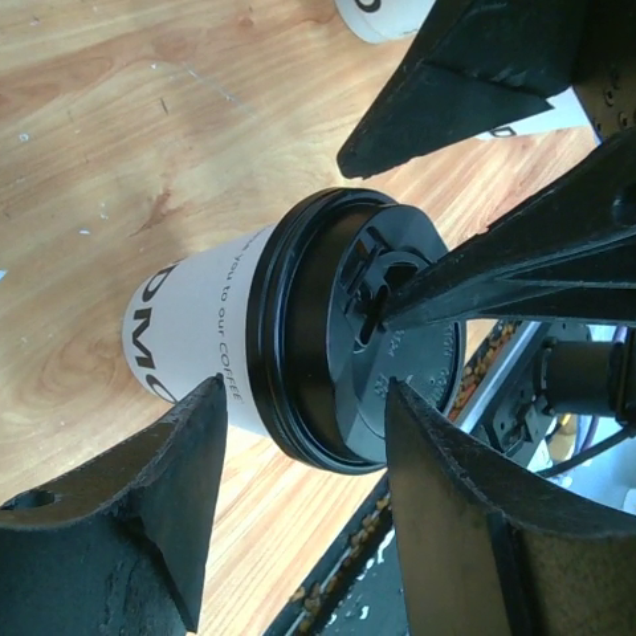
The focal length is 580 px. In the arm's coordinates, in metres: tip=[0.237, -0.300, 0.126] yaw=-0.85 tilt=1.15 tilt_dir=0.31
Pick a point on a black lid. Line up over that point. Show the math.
Black lid: pixel (349, 245)
Spot straight below the gripper: (291, 390)
Error right in the picture ~ 0.009 m
Error up in the picture ~ 0.039 m
Picture right, in the arm's axes = (cos(yaw), sin(yaw)) = (cos(-0.85), sin(-0.85)) = (0.660, -0.751)
Picture up, in the arm's axes = (-sin(yaw), cos(yaw)) = (0.751, 0.660)
Move = error right * picture right + error up * picture up = 0.009 * (0.660, -0.751) + 0.039 * (0.751, 0.660) = (0.035, 0.019) m
Target = tip + move = (0.237, -0.300) + (0.035, 0.019) = (0.272, -0.281) m
Length of the move = sqrt(0.035**2 + 0.019**2) = 0.040 m
Already lined up (within 0.02 m)? 0.040 >= 0.02, so no
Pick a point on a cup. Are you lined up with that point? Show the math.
Cup: pixel (260, 312)
Spot straight below the gripper: (291, 390)
Error right in the picture ~ -0.006 m
Error up in the picture ~ 0.022 m
Picture right, in the arm's axes = (cos(yaw), sin(yaw)) = (cos(-0.85), sin(-0.85)) = (0.660, -0.751)
Picture up, in the arm's axes = (-sin(yaw), cos(yaw)) = (0.751, 0.660)
Move = error right * picture right + error up * picture up = -0.006 * (0.660, -0.751) + 0.022 * (0.751, 0.660) = (0.013, 0.019) m
Target = tip + move = (0.237, -0.300) + (0.013, 0.019) = (0.250, -0.281) m
Length of the move = sqrt(0.013**2 + 0.019**2) = 0.023 m
Lined up (within 0.02 m)? 0.023 >= 0.02, so no
